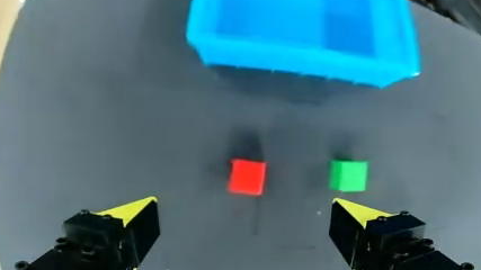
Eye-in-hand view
> To put a marker next to the green cube at 348,177 on the side nearest the red cube at 248,173, should it go on the left or right of the green cube at 348,177 in the photo?
Left
> Taking error as where the robot ended minus where it should be, in image x increasing rightward: if it should be at the green cube at 348,177 but ended at the red cube at 248,173, is the error negative or positive?
Negative
